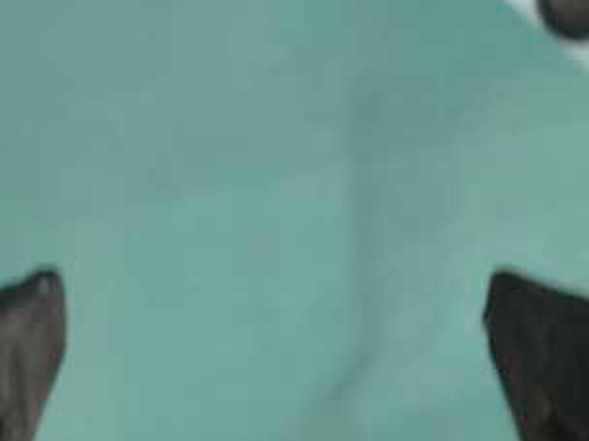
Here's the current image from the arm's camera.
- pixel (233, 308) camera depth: 43.4 cm
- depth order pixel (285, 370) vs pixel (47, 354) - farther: Pixel (285, 370)
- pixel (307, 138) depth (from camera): 41.2 cm
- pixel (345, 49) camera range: 40.1 cm
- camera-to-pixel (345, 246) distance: 43.3 cm
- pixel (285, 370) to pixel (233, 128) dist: 9.8 cm
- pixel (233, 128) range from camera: 40.5 cm
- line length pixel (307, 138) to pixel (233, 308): 6.8 cm
